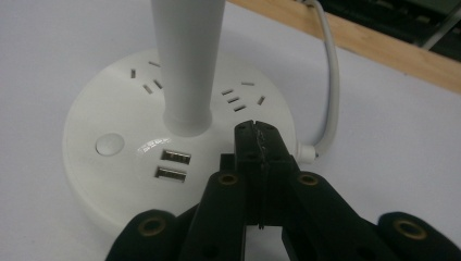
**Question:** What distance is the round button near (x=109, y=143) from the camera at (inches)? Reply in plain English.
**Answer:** Along the camera's viewing axis, the round button near (x=109, y=143) is 4.2 inches out.

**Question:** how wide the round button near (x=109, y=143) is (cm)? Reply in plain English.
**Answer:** The span of the round button near (x=109, y=143) from edge to edge is 1.2 centimetres.

